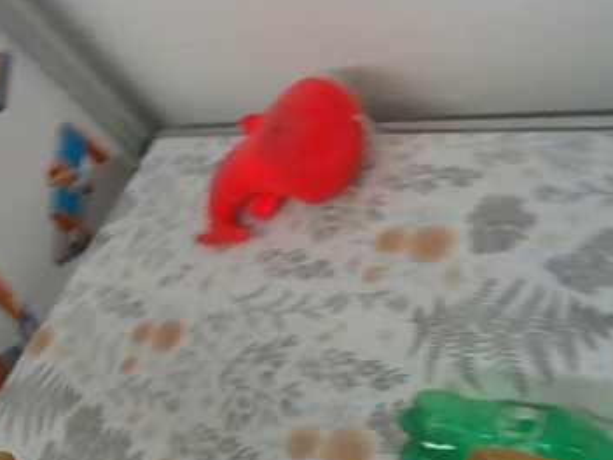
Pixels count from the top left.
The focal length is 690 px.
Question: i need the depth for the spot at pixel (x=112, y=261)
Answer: 85.3 cm

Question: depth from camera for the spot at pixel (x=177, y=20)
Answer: 80.9 cm

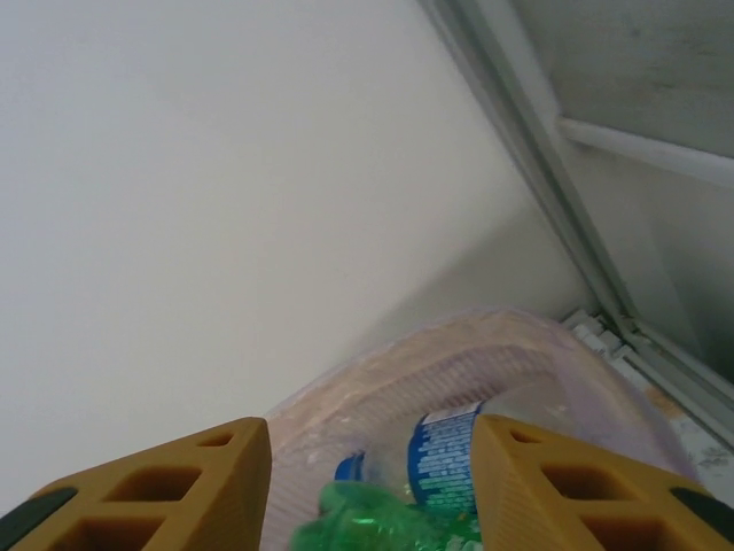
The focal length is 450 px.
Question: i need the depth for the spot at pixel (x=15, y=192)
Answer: 38.3 cm

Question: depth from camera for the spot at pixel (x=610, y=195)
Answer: 49.0 cm

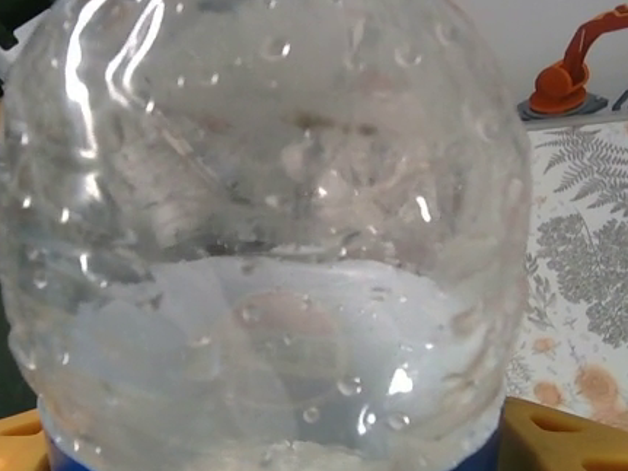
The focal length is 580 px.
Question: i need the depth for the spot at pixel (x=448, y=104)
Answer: 7.5 cm

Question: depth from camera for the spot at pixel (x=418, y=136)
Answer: 7.2 cm

